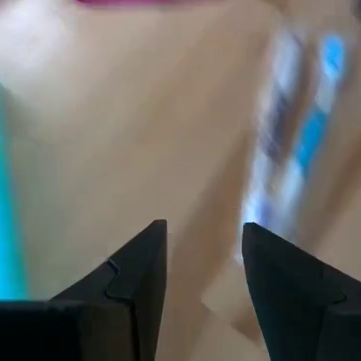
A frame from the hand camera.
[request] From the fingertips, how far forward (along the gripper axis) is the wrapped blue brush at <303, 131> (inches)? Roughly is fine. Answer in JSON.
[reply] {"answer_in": 6}
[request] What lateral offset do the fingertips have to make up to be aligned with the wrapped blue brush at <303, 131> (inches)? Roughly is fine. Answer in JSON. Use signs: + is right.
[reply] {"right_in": 3}
